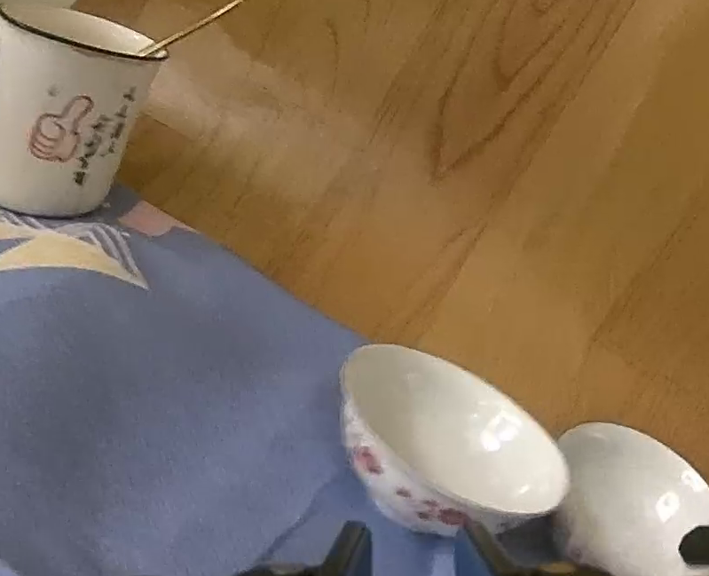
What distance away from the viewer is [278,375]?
10.27 inches

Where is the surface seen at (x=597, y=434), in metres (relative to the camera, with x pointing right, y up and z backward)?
(0.109, -0.065, -0.280)

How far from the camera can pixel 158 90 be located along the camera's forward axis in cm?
38.9

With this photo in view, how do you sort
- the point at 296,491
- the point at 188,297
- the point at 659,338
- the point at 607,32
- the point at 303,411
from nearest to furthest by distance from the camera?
the point at 296,491 < the point at 303,411 < the point at 188,297 < the point at 607,32 < the point at 659,338

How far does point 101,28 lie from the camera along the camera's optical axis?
12.66 inches

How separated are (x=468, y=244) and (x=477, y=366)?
69 millimetres

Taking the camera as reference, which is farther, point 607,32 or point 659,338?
point 659,338

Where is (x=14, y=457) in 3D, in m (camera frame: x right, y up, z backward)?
(-0.092, -0.042, -0.157)

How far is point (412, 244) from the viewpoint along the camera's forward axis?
1.225 ft

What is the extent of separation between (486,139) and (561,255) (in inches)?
3.03

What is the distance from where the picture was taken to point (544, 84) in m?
0.339

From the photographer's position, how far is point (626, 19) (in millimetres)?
314

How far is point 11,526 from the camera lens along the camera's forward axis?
5.49 inches

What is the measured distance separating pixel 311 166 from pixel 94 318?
0.189 m

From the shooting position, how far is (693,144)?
32.2cm

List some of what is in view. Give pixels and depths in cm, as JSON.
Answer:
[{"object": "white mug", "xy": [54, 113], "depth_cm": 26.3}]

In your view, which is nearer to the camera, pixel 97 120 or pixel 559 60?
pixel 97 120

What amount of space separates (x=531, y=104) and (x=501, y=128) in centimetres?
2.2
